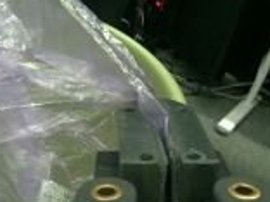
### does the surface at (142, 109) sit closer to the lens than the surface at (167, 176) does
No

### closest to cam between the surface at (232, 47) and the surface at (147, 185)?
The surface at (147, 185)

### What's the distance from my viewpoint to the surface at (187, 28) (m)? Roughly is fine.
2.0 m

